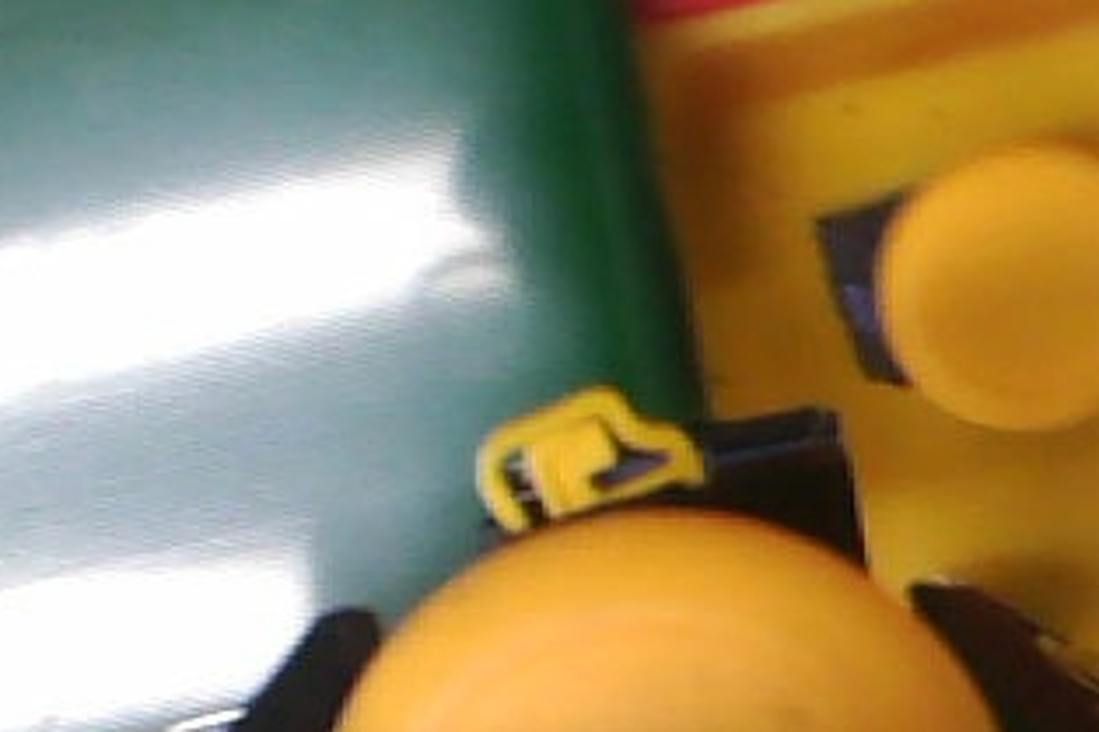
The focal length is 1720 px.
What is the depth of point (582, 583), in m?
0.090
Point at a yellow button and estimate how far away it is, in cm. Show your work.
Location: (1023, 267)
Edges: (981, 158), (1069, 420)
Apparent size = √((1069 − 981)² + (420 − 158)²) = 276 px
Real size ≈ 3.6 cm
Distance from the camera = focal length × real size ÷ apparent size = 1720 × 3.6 ÷ 276 = 22.4 cm
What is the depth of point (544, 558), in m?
0.093
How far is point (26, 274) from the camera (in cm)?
23.2
